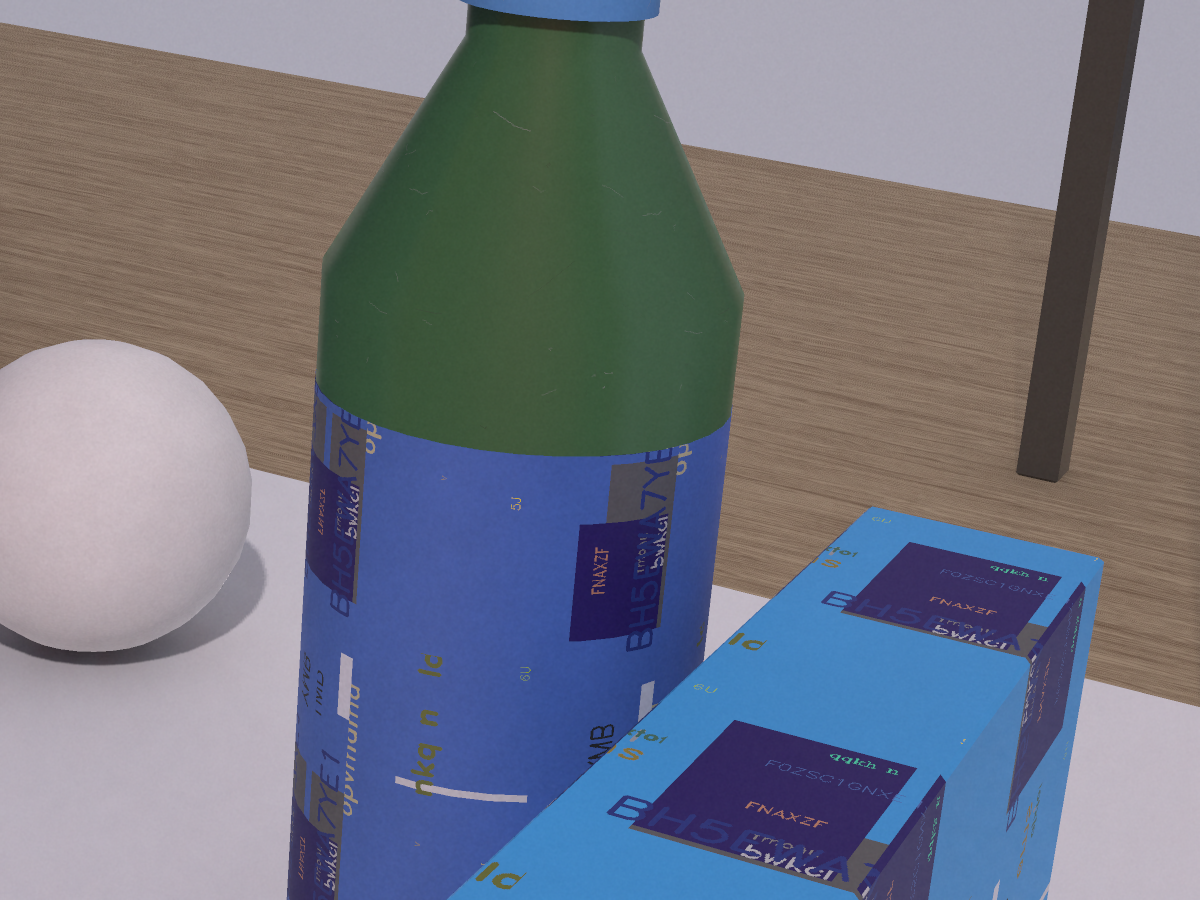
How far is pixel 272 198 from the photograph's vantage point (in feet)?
14.369

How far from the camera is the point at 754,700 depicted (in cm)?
30.2

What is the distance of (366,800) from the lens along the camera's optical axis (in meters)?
0.361

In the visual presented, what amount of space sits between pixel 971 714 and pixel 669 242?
83 millimetres

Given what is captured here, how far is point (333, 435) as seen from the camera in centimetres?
35.2

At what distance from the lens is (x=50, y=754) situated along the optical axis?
0.469 meters

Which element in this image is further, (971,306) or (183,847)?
(971,306)

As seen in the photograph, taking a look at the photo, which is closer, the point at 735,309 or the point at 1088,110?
the point at 735,309

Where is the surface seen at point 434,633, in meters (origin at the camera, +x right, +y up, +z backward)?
(-0.024, -0.027, -0.348)

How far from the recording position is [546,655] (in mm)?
348

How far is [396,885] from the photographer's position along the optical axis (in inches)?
14.25

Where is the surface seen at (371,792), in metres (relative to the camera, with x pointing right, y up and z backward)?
(-0.034, -0.052, -0.360)

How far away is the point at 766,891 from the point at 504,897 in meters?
0.028

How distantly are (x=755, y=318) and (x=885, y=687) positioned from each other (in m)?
3.593

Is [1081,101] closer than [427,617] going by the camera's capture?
No

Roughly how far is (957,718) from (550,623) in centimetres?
6.9

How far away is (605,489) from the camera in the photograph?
0.342 m
